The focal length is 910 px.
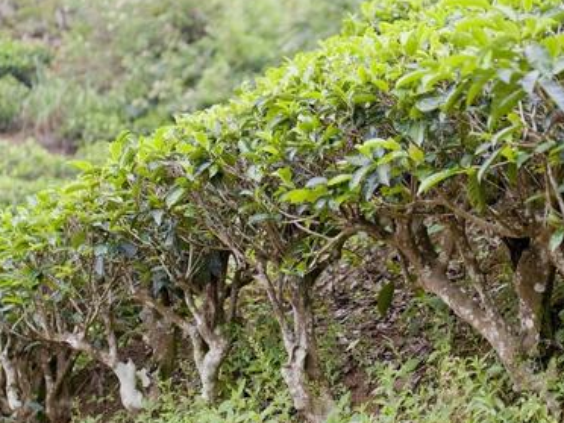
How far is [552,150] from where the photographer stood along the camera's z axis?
2.52 metres

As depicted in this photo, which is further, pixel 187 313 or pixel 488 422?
pixel 187 313

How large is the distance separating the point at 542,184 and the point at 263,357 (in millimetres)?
1670

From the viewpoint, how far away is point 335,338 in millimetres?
4592

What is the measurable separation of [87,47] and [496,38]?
1195 centimetres

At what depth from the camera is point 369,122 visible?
3.27 metres

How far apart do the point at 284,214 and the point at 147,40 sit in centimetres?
1030

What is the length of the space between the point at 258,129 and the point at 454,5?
1.19 metres

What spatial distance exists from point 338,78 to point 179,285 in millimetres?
1688

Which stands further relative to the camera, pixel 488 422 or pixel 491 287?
pixel 491 287

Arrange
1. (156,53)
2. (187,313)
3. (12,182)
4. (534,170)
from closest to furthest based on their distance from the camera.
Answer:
(534,170)
(187,313)
(12,182)
(156,53)

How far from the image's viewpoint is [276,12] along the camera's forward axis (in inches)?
551

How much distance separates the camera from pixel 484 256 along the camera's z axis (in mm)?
4444

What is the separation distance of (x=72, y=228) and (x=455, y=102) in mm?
2641

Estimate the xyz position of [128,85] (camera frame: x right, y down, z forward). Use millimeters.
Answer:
(-2217, -1822, 13264)

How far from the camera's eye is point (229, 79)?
1276 cm

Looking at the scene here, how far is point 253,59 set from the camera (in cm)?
1307

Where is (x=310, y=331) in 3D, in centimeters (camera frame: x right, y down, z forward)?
(13, 55, 416)

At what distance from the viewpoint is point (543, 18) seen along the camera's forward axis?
2.41 m

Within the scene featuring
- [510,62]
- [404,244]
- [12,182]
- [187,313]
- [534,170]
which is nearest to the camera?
[510,62]

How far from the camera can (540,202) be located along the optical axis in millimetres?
3181

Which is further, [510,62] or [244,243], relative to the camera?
[244,243]

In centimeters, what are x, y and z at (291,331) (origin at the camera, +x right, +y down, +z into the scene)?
(5, 56, 424)
